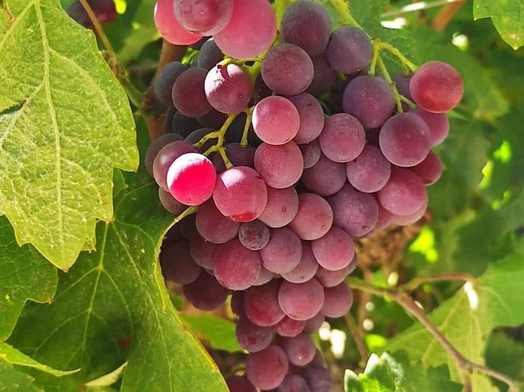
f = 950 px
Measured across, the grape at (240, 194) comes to 1.9 cm.
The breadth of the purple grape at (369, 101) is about 1.9 cm.
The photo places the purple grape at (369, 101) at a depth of 34.5 cm.
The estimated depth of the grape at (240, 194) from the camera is 32.0 cm.
